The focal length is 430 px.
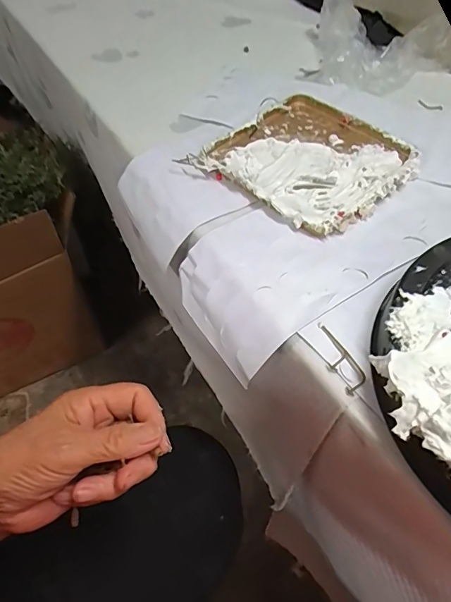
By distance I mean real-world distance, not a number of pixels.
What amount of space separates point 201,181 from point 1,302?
0.575m

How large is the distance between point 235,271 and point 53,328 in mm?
710

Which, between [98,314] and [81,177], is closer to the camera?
[81,177]

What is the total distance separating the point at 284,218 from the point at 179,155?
14.7 cm

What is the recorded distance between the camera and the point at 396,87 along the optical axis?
0.622 meters

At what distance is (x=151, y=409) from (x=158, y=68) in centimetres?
66.1

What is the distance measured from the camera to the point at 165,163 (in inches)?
19.37

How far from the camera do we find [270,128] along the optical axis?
555 millimetres

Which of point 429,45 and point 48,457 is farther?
point 429,45

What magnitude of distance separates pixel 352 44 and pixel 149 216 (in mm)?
457

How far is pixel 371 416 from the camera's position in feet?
1.064

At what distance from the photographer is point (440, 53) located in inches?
25.14

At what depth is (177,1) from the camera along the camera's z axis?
830 millimetres

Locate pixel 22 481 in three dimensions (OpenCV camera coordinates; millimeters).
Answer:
(-119, 106, 252)

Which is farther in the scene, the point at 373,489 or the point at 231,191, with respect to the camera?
the point at 231,191

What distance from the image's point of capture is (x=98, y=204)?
0.893 meters

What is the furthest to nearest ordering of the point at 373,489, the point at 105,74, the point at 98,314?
the point at 98,314 > the point at 105,74 > the point at 373,489

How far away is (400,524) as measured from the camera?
1.074 feet

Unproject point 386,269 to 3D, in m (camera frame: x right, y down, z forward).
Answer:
(0.151, -0.029, 0.404)

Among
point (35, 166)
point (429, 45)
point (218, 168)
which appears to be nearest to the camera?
point (218, 168)

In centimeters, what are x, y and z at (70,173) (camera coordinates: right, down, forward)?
(-29.0, -23.7, 80.1)

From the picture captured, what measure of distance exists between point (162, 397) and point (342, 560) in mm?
717

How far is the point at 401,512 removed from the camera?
322mm
